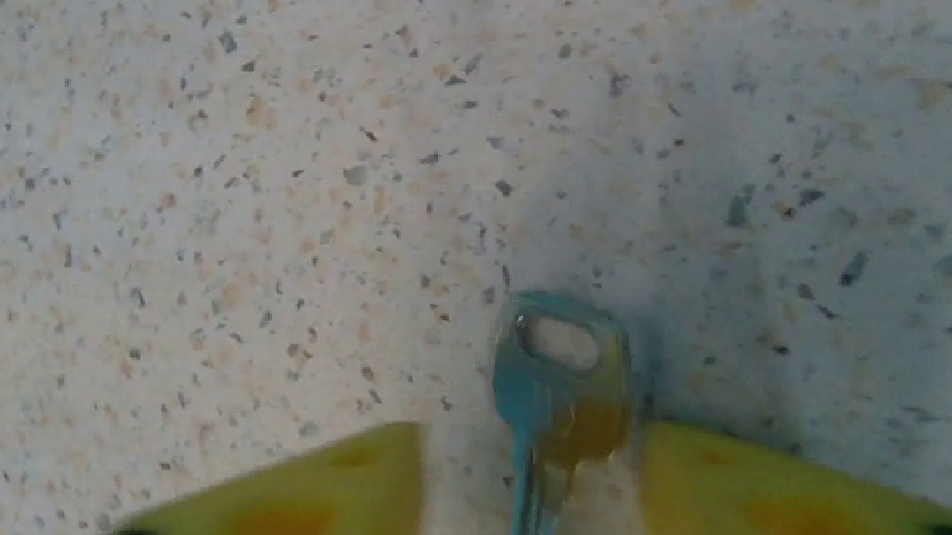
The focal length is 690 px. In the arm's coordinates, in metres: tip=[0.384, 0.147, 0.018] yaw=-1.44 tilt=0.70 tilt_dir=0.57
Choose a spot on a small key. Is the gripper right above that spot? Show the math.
Small key: pixel (559, 380)
Spot straight below the gripper: (547, 451)
Offset right in the image ~ 0.001 m
Offset up in the image ~ 0.010 m
Image right, in the arm's axes = (cos(yaw), sin(yaw)) = (cos(-1.44), sin(-1.44)) = (0.130, -0.991)
Image up, in the arm's axes = (-sin(yaw), cos(yaw)) = (0.991, 0.130)
Move = offset right * image right + offset up * image up = 0.001 * (0.130, -0.991) + 0.010 * (0.991, 0.130) = (0.010, 0.000) m
New position = tip + move = (0.384, 0.147) + (0.010, 0.000) = (0.394, 0.147) m
Length of the move = sqrt(0.010**2 + 0.000**2) = 0.010 m
Lined up (within 0.02 m)? 0.010 < 0.02, so yes
